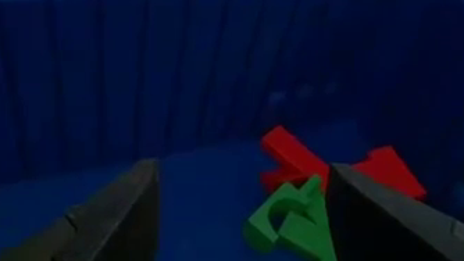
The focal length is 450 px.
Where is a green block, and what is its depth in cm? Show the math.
Position in the image: (286, 201)
Edges: (250, 245), (298, 190)
Span in pixels = √((298 − 250)² + (245 − 190)²) = 73 px
Physical span ≈ 6.6 cm
Depth = focal length × physical span ÷ span in pixels = 450 × 6.6 ÷ 73 = 40.7 cm
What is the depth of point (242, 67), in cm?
39.9
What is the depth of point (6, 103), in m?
0.336
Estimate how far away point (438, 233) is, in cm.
6.8
